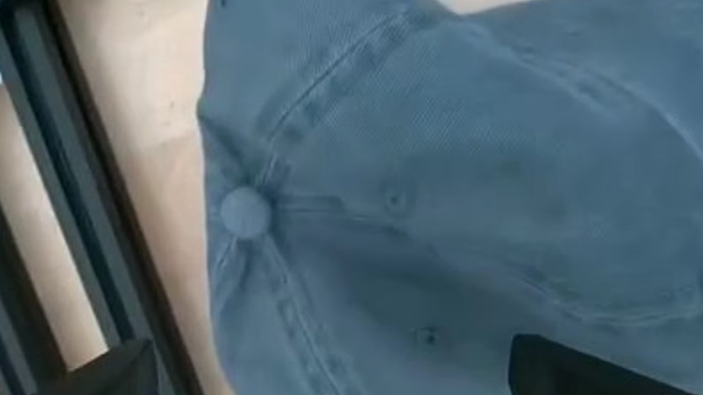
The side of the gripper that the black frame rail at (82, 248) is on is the left.
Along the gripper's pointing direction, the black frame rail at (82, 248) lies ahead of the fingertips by 3.5 in.
